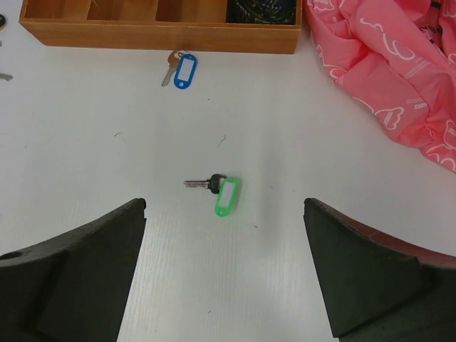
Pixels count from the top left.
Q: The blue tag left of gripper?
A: Yep
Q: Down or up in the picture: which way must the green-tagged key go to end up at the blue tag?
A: Up
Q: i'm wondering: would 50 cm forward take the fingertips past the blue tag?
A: Yep
